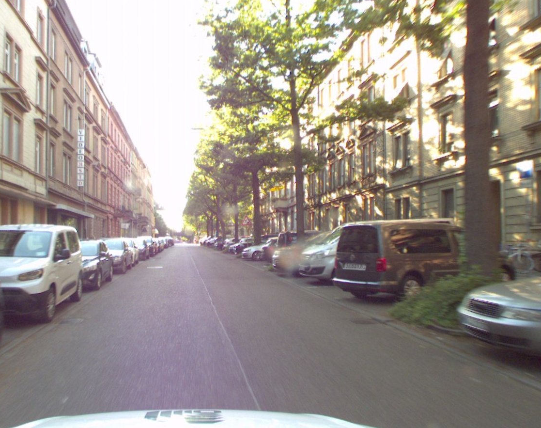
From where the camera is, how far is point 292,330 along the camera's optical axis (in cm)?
774

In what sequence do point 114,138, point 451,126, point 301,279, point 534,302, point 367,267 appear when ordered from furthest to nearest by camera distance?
point 114,138
point 451,126
point 301,279
point 367,267
point 534,302

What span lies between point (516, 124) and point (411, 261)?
1068 centimetres

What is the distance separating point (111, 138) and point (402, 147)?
32454 millimetres

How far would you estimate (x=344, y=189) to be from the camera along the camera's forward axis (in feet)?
122

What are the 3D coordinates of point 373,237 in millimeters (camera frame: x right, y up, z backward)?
(2164, -549, -11247)

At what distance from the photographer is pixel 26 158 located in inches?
840

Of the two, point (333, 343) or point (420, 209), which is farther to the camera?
point (420, 209)

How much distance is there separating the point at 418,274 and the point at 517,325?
5.65m

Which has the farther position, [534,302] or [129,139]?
[129,139]

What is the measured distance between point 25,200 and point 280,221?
4120 cm

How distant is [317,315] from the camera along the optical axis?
9.40 m

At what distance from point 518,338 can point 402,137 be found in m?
23.0

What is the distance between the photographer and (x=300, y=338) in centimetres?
719

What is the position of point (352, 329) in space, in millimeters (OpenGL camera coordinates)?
(1254, -1897, -8115)

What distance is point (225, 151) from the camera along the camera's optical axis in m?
29.9

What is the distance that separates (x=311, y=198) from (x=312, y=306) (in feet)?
116

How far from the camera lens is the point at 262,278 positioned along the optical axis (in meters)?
17.4

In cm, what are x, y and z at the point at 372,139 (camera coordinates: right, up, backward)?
(594, 461, -3181)

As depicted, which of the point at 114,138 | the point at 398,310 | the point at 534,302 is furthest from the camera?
the point at 114,138

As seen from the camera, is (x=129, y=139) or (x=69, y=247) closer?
(x=69, y=247)

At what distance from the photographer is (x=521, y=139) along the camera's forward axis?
62.6ft

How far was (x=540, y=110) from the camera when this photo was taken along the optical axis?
60.4 ft
